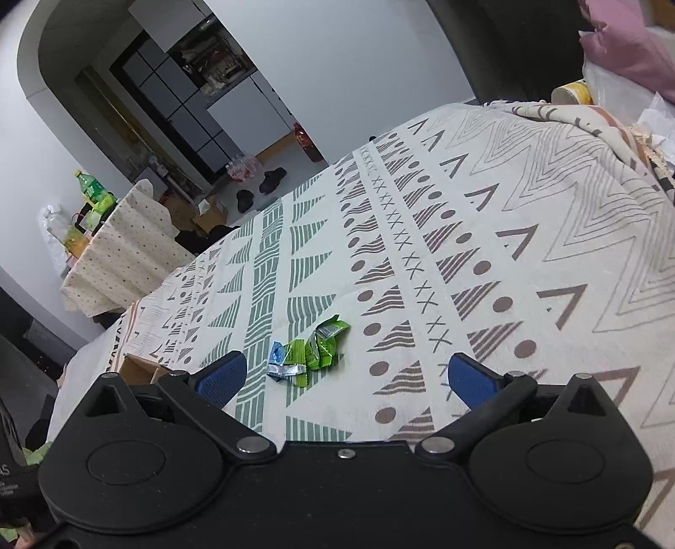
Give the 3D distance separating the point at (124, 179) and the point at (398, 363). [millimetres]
About 2060 mm.

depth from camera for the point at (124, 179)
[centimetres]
About 155.5 cm.

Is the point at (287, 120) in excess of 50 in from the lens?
Yes.

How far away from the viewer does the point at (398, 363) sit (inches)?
About 10.3 in.

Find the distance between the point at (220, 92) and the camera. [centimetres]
About 218.2 cm.

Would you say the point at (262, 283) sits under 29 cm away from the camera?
No.

